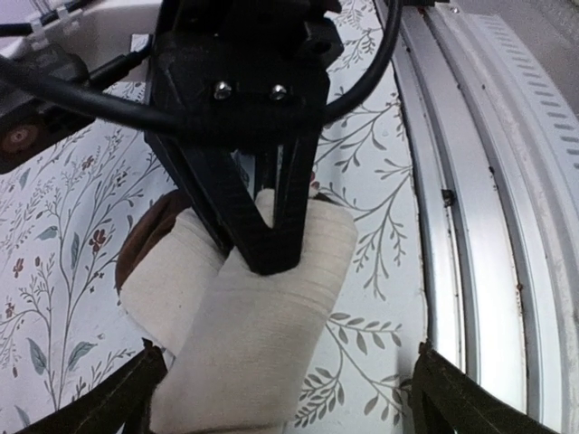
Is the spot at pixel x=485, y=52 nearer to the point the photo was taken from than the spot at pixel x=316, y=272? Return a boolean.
False
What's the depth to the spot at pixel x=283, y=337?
Roughly 89mm from the viewpoint.
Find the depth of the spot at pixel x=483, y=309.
Depth: 104mm.
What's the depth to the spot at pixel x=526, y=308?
About 99mm from the camera.
